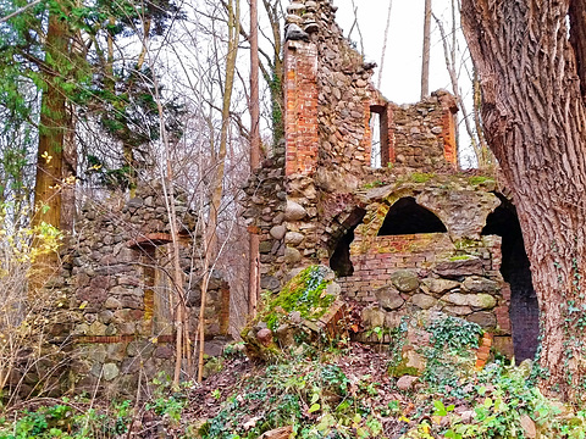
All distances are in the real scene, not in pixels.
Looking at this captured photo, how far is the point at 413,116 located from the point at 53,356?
828cm

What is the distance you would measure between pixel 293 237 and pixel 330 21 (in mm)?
4216

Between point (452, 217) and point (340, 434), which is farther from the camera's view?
point (452, 217)

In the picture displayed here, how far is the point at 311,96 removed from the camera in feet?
32.2

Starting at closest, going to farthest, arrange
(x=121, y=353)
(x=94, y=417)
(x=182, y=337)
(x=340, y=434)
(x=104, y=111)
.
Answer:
1. (x=340, y=434)
2. (x=94, y=417)
3. (x=182, y=337)
4. (x=121, y=353)
5. (x=104, y=111)

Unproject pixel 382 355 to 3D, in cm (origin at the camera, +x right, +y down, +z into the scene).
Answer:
(100, 152, 638)

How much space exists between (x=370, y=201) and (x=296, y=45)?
2993 millimetres

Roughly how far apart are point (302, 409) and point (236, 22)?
12.2 m

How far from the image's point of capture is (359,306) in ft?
24.2

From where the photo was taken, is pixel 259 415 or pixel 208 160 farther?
pixel 208 160

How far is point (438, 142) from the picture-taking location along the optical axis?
11896 mm

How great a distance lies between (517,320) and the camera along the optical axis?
11496 mm

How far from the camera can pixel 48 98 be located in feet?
39.4

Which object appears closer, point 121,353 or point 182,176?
point 121,353

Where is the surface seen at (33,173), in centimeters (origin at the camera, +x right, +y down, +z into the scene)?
(-604, -107, 1369)

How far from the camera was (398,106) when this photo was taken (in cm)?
1209

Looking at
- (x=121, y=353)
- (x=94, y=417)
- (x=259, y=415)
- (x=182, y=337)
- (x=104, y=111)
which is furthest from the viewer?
(x=104, y=111)

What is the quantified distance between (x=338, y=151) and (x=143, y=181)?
3.69 m

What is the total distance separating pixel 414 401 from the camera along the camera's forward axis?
5060mm

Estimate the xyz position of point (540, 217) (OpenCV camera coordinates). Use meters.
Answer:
(1.97, -0.01, 4.51)

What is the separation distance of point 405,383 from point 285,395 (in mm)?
1146

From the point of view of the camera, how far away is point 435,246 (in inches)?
320

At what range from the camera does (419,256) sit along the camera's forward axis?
8025 millimetres
